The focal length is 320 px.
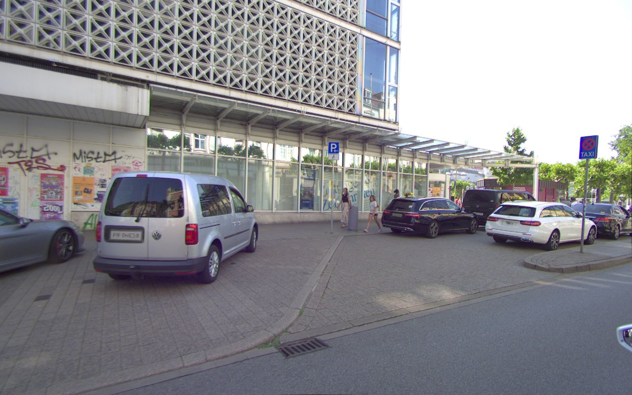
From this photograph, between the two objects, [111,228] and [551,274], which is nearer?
[111,228]

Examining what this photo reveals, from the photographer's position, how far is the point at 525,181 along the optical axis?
26.1m

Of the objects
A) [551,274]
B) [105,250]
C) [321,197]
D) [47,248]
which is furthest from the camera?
[321,197]

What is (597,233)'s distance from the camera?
1454cm

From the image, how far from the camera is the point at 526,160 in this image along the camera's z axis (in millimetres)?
25187

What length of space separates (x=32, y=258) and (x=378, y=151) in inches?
604

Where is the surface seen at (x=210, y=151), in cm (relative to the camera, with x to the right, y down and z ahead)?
(-441, -192, 1327)

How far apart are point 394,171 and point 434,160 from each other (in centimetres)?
358

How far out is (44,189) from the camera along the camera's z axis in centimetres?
1037

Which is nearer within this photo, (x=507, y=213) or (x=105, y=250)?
(x=105, y=250)

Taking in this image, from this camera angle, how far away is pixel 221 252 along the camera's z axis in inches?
238

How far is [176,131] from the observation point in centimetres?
1273

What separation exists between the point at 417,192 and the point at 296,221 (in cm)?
920

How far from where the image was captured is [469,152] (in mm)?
20625

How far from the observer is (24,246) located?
575cm

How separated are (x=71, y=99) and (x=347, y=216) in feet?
30.9

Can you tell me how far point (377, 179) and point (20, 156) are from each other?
48.9 feet

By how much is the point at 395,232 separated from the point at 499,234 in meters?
3.46

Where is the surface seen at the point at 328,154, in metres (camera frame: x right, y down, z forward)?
(0.38, -1.64, 12.08)

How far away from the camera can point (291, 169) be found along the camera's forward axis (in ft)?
54.3

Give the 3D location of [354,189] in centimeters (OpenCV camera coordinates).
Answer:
(200, -54, 1801)

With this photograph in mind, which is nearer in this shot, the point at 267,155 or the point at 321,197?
the point at 267,155

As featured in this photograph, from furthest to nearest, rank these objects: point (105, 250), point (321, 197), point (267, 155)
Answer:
point (321, 197), point (267, 155), point (105, 250)
